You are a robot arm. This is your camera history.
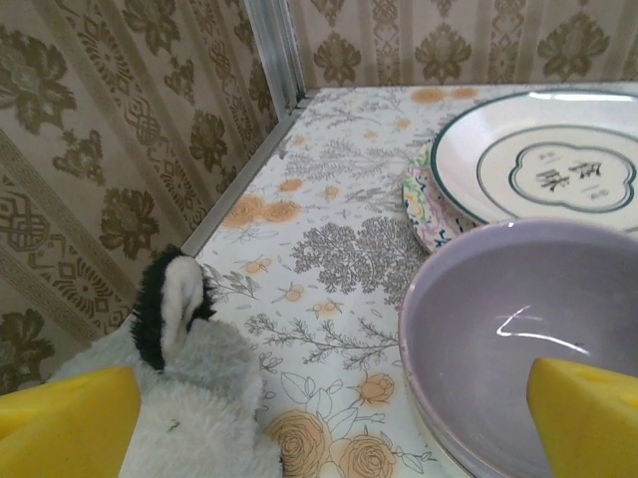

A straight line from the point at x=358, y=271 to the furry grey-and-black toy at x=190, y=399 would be one hundred sixty-nine millimetres long.
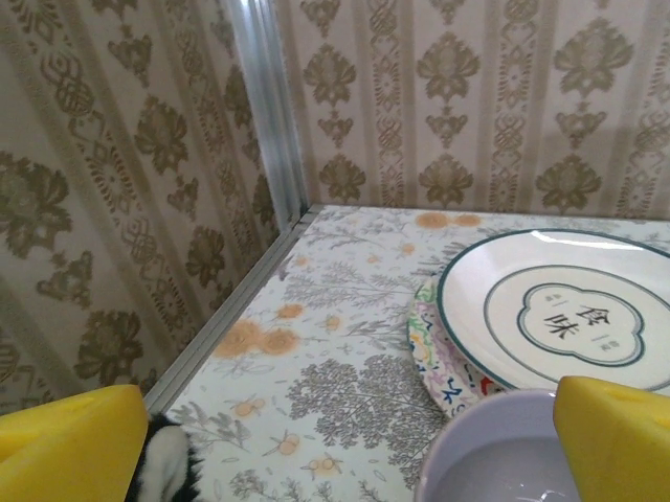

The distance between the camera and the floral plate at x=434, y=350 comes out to two hundred ninety-seven millimetres.
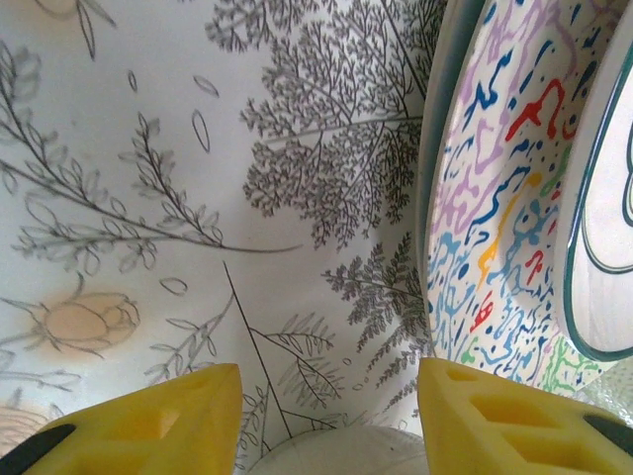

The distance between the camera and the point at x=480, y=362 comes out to one hundred fifty-one millimetres.
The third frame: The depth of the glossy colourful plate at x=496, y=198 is one hundred nineteen millimetres.
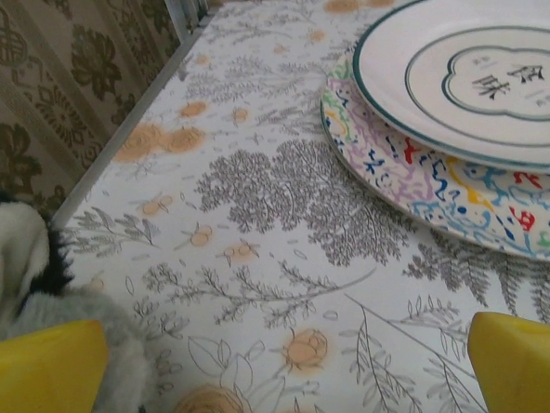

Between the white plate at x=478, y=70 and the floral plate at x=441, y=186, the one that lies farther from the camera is the white plate.
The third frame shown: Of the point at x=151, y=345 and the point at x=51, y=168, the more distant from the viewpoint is the point at x=151, y=345.
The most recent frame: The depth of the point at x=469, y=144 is two hundred one millimetres.
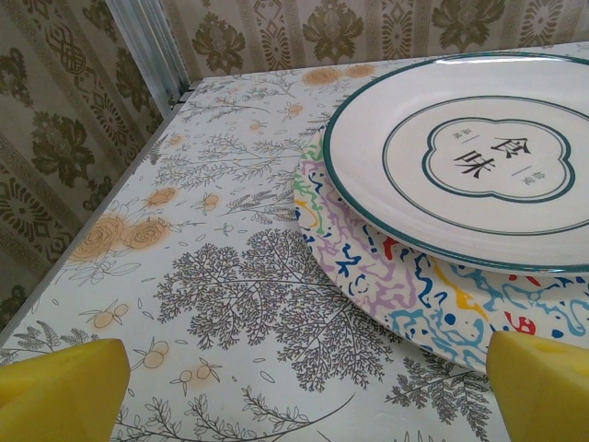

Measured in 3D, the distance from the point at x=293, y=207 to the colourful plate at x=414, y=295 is one hundred eight millimetres.
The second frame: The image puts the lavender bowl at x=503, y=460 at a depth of one hundred seventy-five millimetres.
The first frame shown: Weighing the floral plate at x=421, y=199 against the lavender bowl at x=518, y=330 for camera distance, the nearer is the lavender bowl.
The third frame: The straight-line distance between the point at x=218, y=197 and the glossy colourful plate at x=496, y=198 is eighty-four millimetres.
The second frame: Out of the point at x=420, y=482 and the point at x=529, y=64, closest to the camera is the point at x=420, y=482.
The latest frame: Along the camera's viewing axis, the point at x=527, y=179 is one hundred ninety-nine millimetres out.
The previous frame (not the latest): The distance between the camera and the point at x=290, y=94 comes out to three hundred one millimetres.
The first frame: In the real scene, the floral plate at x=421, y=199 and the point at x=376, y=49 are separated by three hundred two millimetres, point to point.
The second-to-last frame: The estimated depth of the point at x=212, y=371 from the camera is one hundred seventy-four millimetres.
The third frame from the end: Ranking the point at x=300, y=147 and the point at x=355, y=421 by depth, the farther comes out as the point at x=355, y=421.
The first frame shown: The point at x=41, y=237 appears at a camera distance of two hundred eighty-nine millimetres.
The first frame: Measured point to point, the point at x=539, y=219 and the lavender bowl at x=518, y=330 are fifty-five millimetres apart.
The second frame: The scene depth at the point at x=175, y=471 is one hundred sixty-five millimetres.
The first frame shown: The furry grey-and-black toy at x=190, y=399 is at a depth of one hundred forty-six millimetres.
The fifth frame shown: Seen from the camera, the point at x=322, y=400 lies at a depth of one hundred fifty-nine millimetres.
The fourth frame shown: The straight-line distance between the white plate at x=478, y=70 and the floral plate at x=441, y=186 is one hundred nine millimetres.
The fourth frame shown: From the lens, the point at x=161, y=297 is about two hundred three millimetres away.
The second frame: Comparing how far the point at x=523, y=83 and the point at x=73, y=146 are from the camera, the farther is the point at x=523, y=83.
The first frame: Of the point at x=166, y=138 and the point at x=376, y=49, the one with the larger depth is the point at x=376, y=49.
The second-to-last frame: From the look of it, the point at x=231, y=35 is three hundred eighty-five millimetres from the camera.
